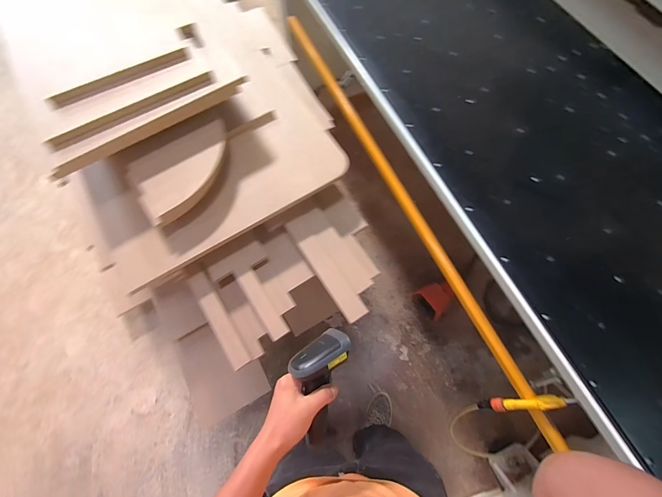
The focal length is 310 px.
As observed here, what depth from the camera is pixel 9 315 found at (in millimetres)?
1686

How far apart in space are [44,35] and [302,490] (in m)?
1.101

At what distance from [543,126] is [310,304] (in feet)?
3.080

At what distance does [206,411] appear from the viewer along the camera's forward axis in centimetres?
118.7

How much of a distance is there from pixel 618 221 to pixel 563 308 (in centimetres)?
22.0

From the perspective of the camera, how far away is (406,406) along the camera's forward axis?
1387 millimetres

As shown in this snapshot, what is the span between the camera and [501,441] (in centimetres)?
128.4

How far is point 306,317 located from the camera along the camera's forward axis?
4.111 feet

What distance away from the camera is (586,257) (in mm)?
611

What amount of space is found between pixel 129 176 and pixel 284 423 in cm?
64.1

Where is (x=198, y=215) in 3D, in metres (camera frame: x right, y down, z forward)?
(-0.319, -0.080, 0.746)

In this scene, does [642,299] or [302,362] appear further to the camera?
[642,299]

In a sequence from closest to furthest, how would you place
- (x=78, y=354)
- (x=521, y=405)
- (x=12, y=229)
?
(x=521, y=405), (x=78, y=354), (x=12, y=229)

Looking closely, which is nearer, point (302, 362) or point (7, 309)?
point (302, 362)

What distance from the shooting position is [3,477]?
4.889 ft

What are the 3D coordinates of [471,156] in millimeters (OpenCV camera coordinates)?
(319, -208, 701)

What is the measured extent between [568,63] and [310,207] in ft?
2.534

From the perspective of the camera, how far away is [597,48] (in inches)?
31.51

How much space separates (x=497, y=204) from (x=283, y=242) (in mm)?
508

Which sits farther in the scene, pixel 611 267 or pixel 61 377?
pixel 61 377

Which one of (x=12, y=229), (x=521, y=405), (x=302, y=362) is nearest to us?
(x=302, y=362)

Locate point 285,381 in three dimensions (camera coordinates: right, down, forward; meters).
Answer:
(-0.068, 0.197, 0.461)

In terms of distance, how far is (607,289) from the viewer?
1.957 ft
